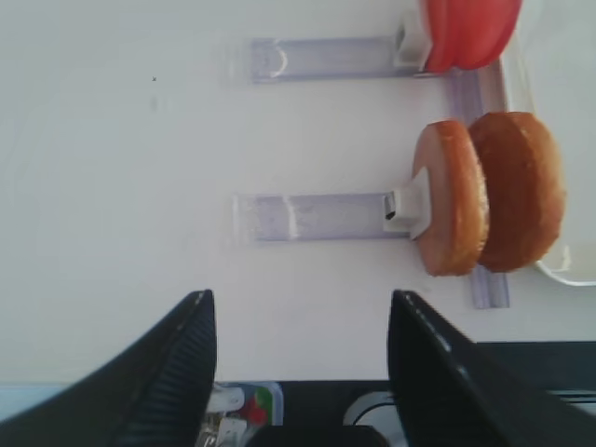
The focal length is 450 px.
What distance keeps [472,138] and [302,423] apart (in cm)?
22.3

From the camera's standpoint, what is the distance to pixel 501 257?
27.0 centimetres

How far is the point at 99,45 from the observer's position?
366 mm

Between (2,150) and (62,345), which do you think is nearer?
(62,345)

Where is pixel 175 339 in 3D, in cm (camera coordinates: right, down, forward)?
(-2.4, 2.7, 9.0)

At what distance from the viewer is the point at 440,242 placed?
25.7 cm

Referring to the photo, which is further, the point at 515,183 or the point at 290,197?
the point at 290,197

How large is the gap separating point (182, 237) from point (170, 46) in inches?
6.08

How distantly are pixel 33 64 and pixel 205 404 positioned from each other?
1.154 ft

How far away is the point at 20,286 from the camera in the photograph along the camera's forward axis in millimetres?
328

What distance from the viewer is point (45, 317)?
1.062ft

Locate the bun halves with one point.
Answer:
(492, 195)

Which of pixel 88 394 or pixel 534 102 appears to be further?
pixel 534 102

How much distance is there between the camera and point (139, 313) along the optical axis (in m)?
0.322

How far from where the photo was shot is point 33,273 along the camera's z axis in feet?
1.081

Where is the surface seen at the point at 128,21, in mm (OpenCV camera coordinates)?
(-138, -145, 370)

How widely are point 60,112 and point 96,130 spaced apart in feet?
0.106

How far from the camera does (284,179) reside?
0.339m
